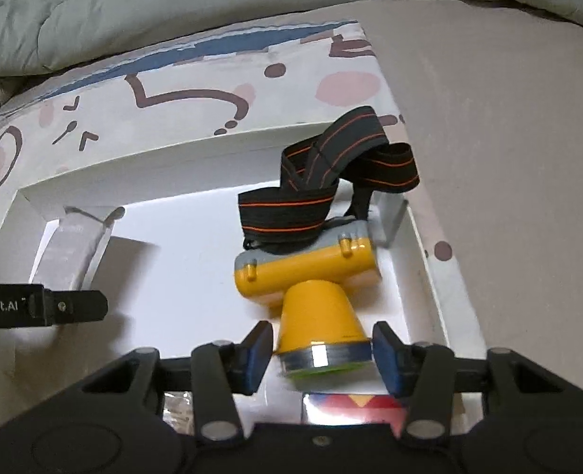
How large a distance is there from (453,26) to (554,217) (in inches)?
13.86

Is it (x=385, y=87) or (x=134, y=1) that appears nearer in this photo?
(x=385, y=87)

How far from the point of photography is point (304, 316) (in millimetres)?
139

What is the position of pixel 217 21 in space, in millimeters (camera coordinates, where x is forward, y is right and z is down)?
(469, -122, -335)

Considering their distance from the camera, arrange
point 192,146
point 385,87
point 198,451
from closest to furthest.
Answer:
point 198,451 < point 192,146 < point 385,87

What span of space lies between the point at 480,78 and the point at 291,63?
22.0 cm

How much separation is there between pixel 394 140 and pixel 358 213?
11.8 centimetres

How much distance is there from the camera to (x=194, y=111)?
1.096 feet

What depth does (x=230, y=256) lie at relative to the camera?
0.236 meters

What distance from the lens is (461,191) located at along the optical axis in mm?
257

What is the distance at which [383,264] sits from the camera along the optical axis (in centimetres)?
21.8

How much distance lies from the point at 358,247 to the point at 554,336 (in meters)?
0.164

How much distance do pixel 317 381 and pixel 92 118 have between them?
1.186 feet

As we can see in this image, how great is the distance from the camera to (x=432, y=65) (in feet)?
1.175

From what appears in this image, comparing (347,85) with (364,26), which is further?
(364,26)

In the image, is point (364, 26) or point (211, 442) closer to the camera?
point (211, 442)

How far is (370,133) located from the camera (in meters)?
0.145

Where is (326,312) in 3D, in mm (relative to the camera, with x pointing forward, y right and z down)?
(139, 14, 30)

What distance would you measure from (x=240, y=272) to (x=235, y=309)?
0.064 metres

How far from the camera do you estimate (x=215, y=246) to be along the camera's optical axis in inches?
9.51

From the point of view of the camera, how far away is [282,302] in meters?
0.163

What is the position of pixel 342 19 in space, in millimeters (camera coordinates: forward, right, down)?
(433, 66, -312)

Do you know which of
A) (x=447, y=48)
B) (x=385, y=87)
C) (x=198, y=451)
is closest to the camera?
(x=198, y=451)
